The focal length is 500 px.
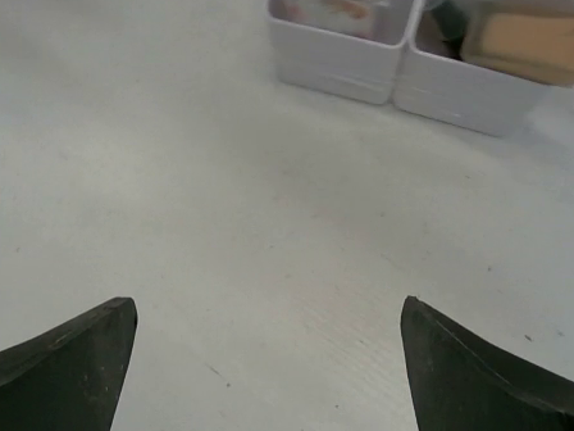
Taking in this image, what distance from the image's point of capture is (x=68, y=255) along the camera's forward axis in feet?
1.188

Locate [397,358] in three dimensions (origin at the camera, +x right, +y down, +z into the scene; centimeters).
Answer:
(7.4, 9.5, 32.6)

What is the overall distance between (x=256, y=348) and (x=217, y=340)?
0.028 metres

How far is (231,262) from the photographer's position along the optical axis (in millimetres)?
354

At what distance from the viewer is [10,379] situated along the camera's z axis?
0.084 metres

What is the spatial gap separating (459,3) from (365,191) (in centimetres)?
13.4

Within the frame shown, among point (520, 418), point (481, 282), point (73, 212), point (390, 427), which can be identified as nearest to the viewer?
point (520, 418)

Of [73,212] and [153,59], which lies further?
[153,59]

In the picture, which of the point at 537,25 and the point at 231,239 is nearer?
the point at 537,25

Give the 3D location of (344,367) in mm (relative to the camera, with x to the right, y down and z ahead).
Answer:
(38, 101, 326)

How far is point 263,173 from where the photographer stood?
1.233ft

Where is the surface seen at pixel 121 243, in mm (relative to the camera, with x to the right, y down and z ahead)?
(-120, 20, 364)

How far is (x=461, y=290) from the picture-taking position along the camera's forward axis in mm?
339

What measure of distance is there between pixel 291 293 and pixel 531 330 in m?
0.163

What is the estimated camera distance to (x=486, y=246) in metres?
0.349

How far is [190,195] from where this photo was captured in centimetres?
37.3

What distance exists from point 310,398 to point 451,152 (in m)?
0.204

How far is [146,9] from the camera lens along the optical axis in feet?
1.414

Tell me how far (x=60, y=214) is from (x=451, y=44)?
299 mm

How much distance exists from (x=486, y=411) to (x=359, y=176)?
294 mm

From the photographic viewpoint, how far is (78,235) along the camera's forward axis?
36.7cm

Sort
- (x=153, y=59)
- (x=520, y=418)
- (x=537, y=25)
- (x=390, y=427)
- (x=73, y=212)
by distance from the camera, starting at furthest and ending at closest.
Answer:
(x=153, y=59) > (x=73, y=212) > (x=390, y=427) > (x=537, y=25) > (x=520, y=418)

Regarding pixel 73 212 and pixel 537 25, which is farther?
pixel 73 212
